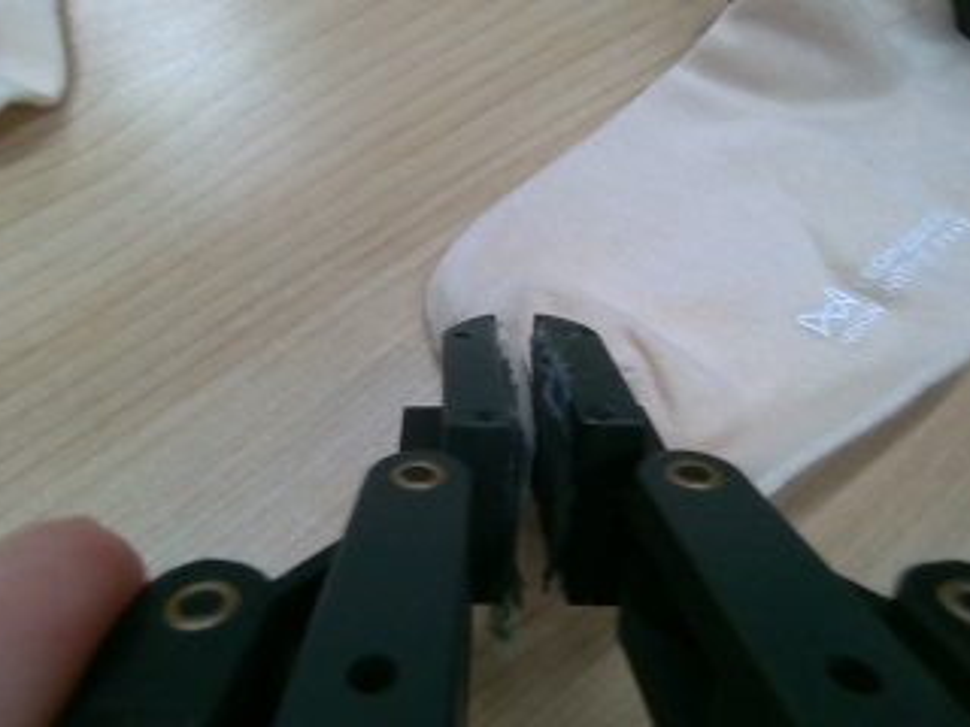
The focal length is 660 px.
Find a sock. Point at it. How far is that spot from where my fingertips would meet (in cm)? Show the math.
Where the fingertips would meet: pixel (504, 407), depth ≈ 11.4 cm
Sock: pixel (795, 231), depth ≈ 12.0 cm
Ahead = object depth - fingertip depth = 12.0 - 11.4 = 0.6 cm
Right of the fingertips ≈ 5.4 cm
Down from the fingertips ≈ -3.2 cm
Distance = sqrt(ahead^2 + right^2 + down^2) = sqrt(0.6^2 + 5.4^2 + (-3.2)^2) = 6.3 cm
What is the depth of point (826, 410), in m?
0.10
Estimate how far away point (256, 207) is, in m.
0.13
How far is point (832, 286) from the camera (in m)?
0.11
